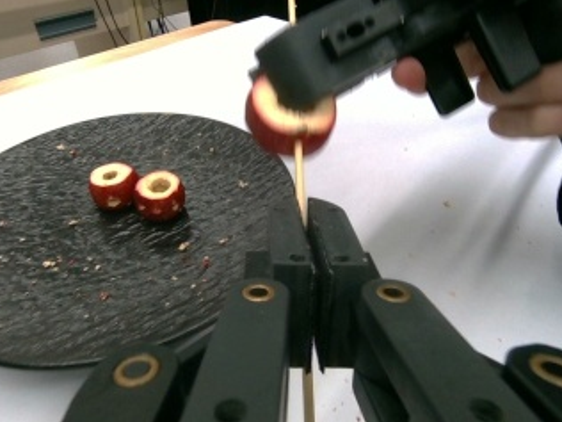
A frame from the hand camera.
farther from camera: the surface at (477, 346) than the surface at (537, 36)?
yes
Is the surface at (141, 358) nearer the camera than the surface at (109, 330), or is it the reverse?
the surface at (141, 358)
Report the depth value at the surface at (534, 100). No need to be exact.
154 millimetres
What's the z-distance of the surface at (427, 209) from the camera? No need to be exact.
261 millimetres
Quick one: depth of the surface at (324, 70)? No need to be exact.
120 millimetres
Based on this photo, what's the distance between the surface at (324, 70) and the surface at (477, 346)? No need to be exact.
150 millimetres
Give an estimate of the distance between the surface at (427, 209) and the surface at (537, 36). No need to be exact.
129 millimetres
